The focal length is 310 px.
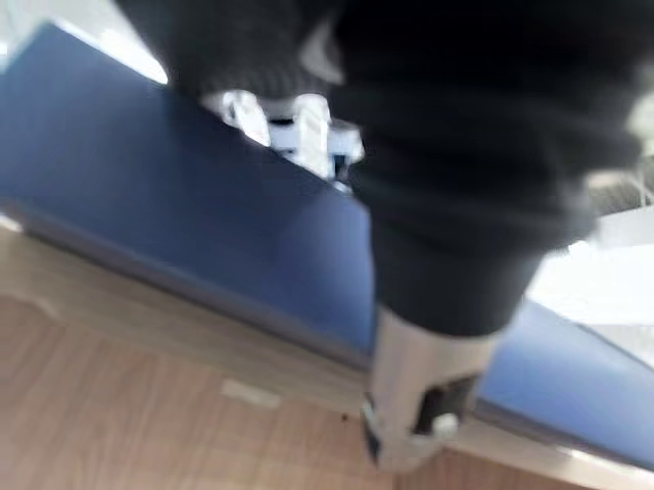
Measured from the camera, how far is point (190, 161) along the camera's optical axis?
6.8cm

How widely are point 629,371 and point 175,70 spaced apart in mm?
193

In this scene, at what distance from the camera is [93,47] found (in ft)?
0.212

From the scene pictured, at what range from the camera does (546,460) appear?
0.132m

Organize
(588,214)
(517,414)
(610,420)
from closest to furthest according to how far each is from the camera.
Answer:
(588,214) → (517,414) → (610,420)

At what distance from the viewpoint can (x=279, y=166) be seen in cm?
7.9

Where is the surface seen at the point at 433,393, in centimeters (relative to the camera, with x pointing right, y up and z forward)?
(2.2, -3.1, 6.8)

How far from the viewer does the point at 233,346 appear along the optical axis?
0.078 m

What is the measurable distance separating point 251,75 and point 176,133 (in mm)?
21

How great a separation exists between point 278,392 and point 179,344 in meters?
0.029

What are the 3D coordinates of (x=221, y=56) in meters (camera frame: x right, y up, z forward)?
(-0.022, 0.038, 0.060)

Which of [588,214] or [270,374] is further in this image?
[270,374]

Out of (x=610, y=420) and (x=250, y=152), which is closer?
(x=250, y=152)

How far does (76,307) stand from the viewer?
0.066 meters

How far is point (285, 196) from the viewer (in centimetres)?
7.8

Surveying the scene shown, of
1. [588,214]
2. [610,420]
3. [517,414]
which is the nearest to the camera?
[588,214]

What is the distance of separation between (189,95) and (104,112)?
19mm

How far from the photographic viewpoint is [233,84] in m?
0.070

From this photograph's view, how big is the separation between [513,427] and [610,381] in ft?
0.153

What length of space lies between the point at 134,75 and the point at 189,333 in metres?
0.059

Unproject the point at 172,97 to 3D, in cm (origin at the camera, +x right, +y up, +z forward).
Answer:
(-3.7, 3.5, 7.0)

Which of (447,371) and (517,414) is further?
(517,414)

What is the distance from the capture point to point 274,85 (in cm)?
7.4
